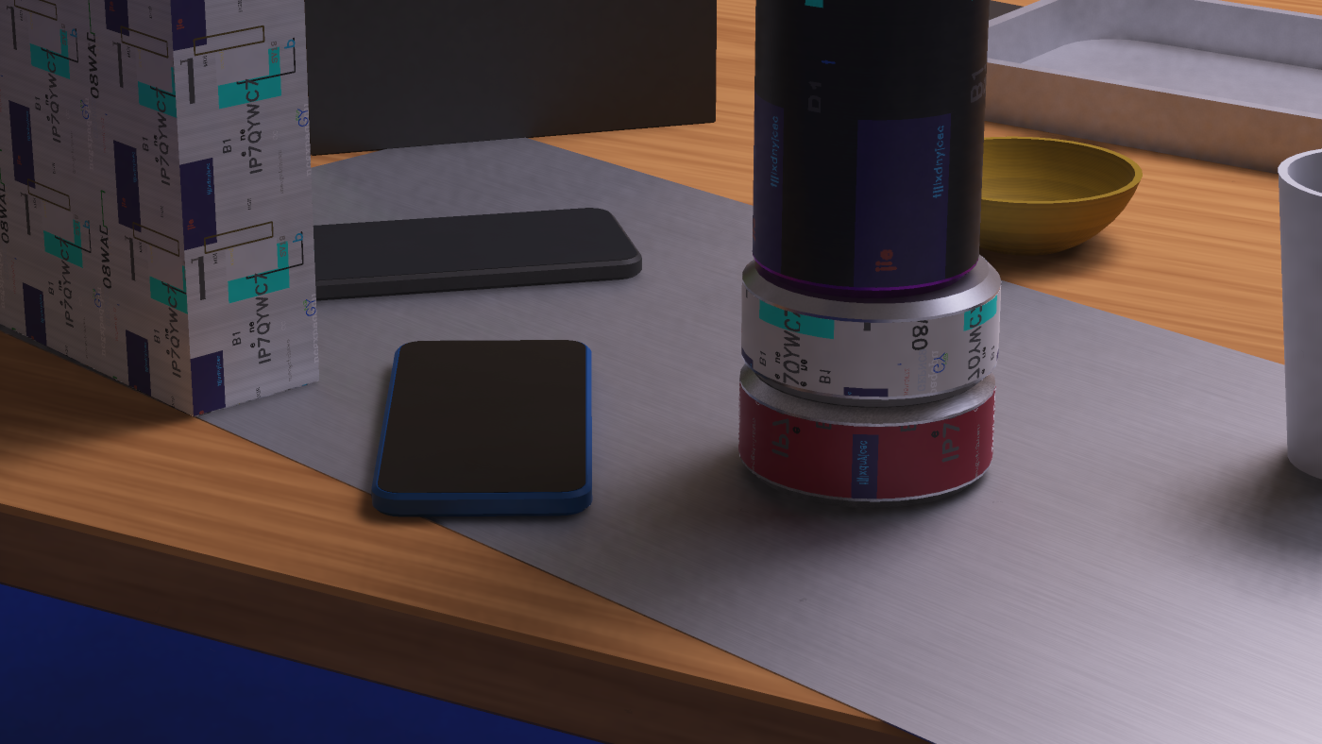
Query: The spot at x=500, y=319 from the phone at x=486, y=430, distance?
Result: ~13.6 cm
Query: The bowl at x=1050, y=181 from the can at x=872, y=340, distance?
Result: ~34.0 cm
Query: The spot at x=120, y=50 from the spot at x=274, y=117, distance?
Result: ~5.7 cm
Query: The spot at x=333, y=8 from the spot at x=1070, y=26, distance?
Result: ~40.7 cm
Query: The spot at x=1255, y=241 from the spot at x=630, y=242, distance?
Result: ~26.0 cm
